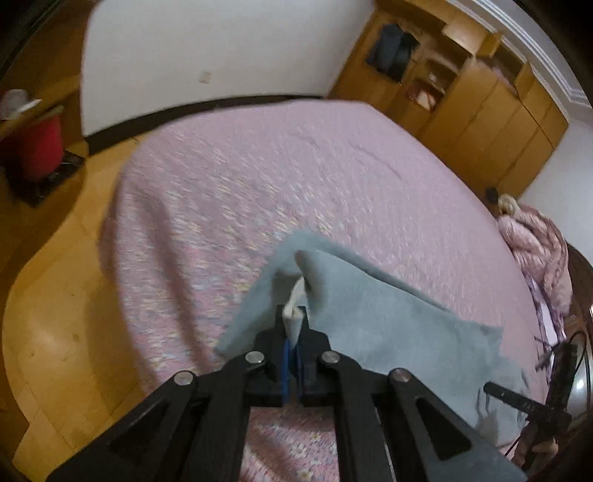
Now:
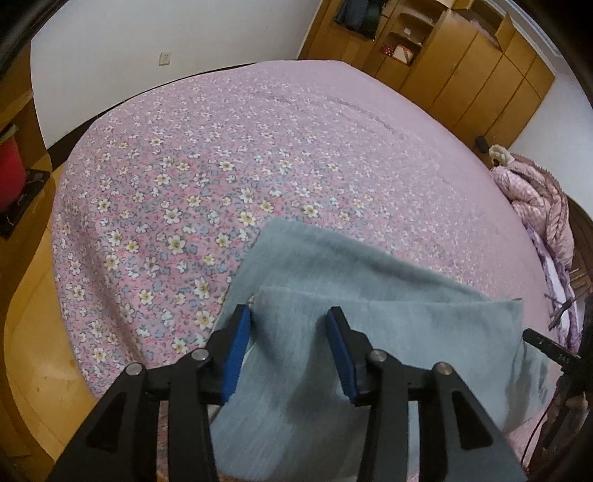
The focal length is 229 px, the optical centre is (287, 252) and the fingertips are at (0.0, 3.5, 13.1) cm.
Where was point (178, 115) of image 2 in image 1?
[233, 142]
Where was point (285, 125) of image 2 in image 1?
[312, 165]
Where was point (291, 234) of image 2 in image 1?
[310, 241]
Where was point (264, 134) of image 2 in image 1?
[297, 169]
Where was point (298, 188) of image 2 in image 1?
[317, 213]
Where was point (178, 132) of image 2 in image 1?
[234, 156]
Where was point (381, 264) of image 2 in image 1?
[368, 272]
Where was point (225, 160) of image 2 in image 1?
[268, 185]
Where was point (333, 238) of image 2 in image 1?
[337, 248]
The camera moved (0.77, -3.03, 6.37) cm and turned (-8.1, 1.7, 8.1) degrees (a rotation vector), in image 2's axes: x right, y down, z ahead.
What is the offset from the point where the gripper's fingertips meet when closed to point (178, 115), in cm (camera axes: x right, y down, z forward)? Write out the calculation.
Same point in image 1: (233, 142)
Lens distortion: too large to triangulate
Depth ~ 17.1 cm
Right of the camera ~ -10.4 cm
Down from the camera ~ -13.1 cm
From the fingertips = (right, down, depth) - fingertips = (-10.4, -13.1, 17.1) - (0.0, 3.5, 13.1) = (-10.4, -16.6, 4.0) cm
If I closed now, would that point be between the fingertips? no
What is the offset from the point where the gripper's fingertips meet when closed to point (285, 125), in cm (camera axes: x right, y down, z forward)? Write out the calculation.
Same point in image 1: (312, 165)
Lens distortion: too large to triangulate
Depth ~ 21.1 cm
Right of the camera ~ -0.2 cm
Down from the camera ~ -13.2 cm
From the fingertips = (right, down, depth) - fingertips = (-0.2, -13.2, 21.1) - (0.0, 3.5, 13.1) = (-0.2, -16.7, 8.0) cm
If I closed now, would that point be between the fingertips? no
